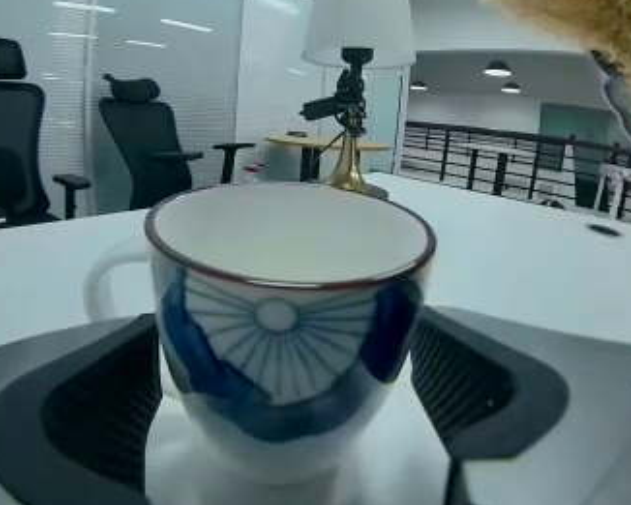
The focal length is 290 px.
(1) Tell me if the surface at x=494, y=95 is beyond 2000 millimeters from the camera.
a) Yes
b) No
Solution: a
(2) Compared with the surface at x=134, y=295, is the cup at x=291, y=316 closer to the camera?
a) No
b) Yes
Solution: b
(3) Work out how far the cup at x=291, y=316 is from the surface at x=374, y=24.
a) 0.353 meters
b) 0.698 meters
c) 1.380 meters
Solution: a
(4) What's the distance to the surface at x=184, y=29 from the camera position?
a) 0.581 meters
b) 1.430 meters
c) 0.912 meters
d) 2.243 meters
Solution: b
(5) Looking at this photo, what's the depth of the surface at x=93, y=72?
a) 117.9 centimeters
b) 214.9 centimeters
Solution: a
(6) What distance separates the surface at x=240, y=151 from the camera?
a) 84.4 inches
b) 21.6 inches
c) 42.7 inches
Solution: a
